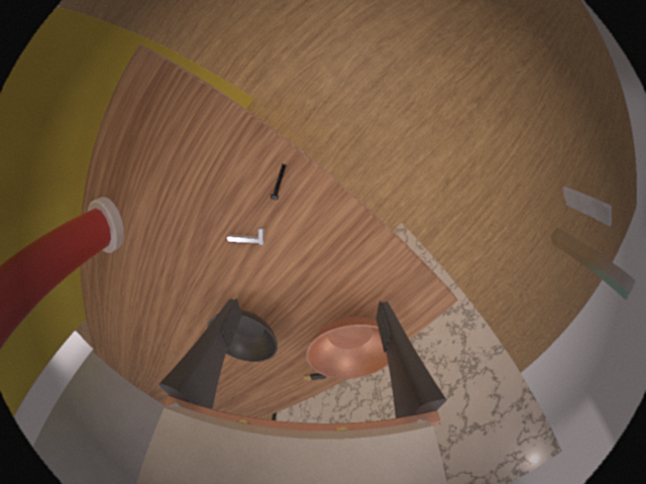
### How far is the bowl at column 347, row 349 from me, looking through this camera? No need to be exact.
Estimated at 0.32 metres.

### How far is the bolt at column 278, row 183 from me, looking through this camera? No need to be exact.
Estimated at 0.22 metres.

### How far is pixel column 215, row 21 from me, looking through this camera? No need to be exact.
Estimated at 0.68 metres.

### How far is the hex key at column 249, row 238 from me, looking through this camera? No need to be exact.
Estimated at 0.24 metres.

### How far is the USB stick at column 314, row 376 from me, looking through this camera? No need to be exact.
Estimated at 0.35 metres.

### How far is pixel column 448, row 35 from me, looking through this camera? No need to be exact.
Estimated at 0.70 metres.

